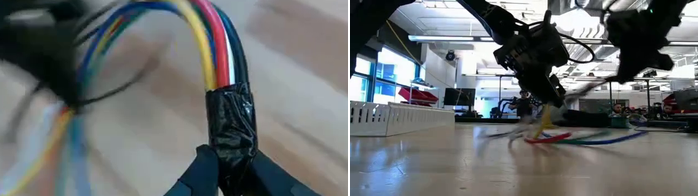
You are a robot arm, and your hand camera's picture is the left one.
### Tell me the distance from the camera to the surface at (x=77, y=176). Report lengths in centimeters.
28

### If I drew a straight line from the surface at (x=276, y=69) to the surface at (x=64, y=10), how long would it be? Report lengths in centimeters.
15

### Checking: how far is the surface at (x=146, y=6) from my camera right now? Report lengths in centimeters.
15

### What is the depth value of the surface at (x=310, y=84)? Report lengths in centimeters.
19

